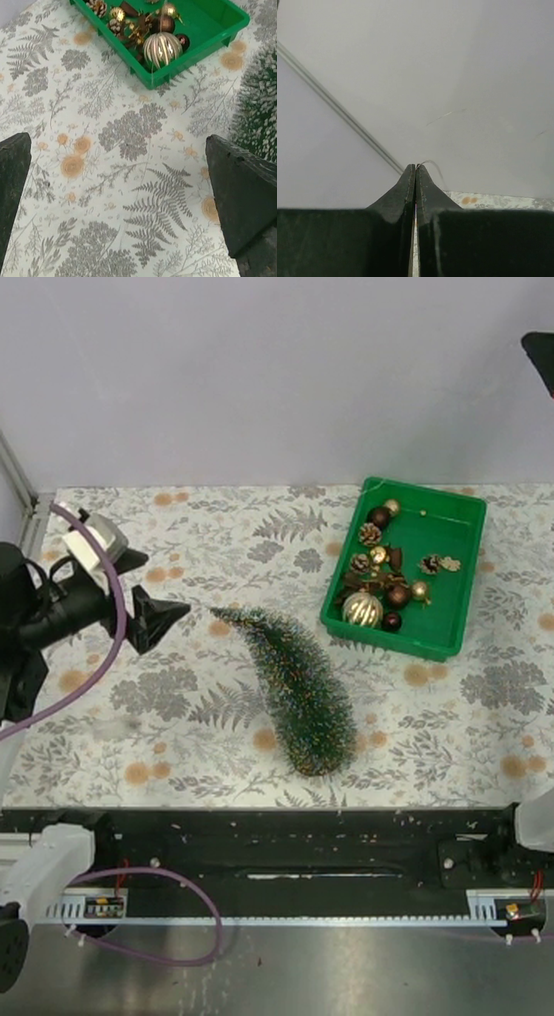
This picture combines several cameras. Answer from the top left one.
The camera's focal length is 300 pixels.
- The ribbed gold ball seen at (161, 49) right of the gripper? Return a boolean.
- true
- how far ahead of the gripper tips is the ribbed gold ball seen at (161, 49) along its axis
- Around 33.8 centimeters forward.
